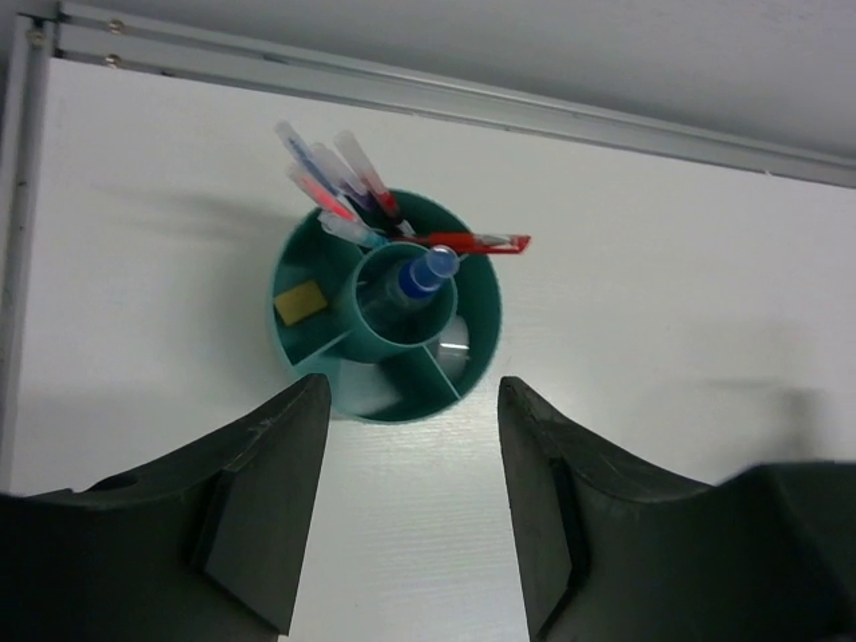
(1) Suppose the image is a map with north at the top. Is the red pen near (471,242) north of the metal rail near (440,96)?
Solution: No.
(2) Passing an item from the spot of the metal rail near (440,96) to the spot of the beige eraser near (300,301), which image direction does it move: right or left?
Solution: Left.
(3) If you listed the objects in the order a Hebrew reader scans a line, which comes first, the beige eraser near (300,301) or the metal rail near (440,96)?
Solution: The metal rail.
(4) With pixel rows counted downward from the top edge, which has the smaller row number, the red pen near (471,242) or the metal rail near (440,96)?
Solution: The metal rail.
